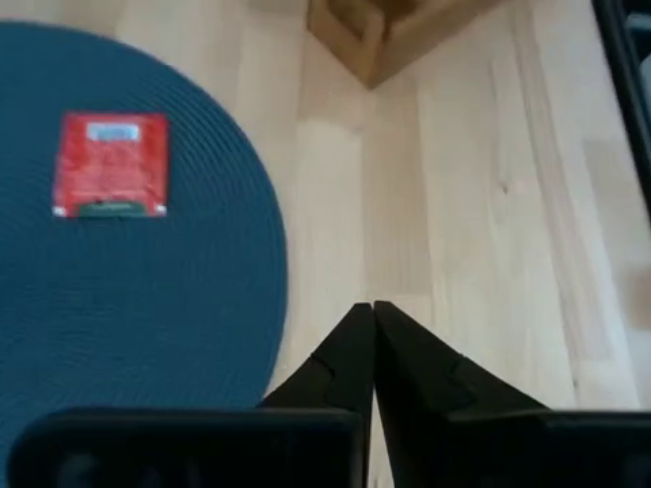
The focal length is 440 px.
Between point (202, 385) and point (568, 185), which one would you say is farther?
point (568, 185)

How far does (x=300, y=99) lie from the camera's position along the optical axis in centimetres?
33.7

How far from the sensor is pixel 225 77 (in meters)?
0.34

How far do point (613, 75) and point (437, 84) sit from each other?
17.8 centimetres

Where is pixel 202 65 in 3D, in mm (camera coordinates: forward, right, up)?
(337, -94, 136)

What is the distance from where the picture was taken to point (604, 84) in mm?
388

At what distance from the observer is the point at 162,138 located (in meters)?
0.31

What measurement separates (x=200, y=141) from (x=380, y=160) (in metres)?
0.13

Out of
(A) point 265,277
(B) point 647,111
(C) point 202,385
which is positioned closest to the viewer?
(C) point 202,385

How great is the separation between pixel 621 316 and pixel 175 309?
0.31 meters

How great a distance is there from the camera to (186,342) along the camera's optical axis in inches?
10.36

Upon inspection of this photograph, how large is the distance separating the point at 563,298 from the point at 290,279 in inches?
7.58

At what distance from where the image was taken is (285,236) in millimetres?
296

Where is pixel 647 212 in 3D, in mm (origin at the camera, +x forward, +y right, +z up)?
(344, 258, 25)

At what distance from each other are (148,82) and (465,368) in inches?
12.86

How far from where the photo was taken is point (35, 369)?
24.7 centimetres

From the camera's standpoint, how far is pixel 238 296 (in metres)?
0.28

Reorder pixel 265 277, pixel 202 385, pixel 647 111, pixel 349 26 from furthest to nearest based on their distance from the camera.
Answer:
pixel 647 111
pixel 349 26
pixel 265 277
pixel 202 385

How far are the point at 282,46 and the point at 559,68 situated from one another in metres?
0.24

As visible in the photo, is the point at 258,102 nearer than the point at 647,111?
Yes

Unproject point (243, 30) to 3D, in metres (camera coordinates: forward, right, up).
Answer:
(0.355, -0.066, 0.172)

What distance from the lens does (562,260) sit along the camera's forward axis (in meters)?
0.32

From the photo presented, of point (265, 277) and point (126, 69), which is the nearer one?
point (265, 277)
